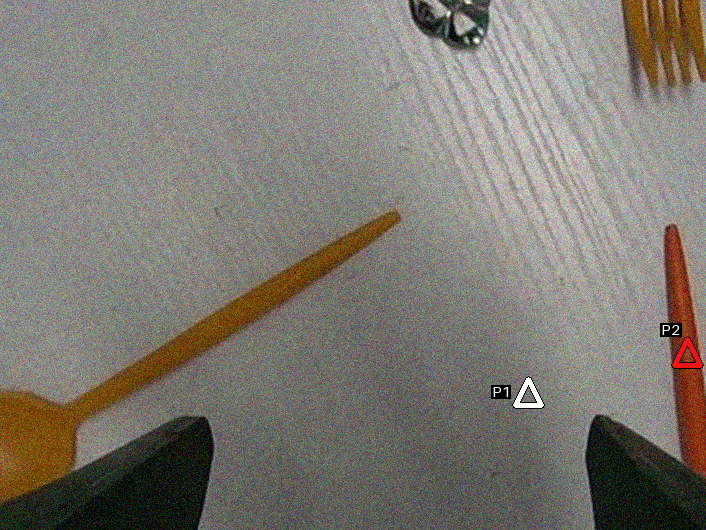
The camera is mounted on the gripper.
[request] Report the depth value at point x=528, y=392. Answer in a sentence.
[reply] From the viewpoint of this photo, point x=528, y=392 is 24.3 cm away.
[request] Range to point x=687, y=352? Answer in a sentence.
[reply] Measured from the camera, point x=687, y=352 is 23.2 cm away.
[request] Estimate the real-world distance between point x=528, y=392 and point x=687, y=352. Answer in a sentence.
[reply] Point x=528, y=392 and point x=687, y=352 are 5.3 cm apart.
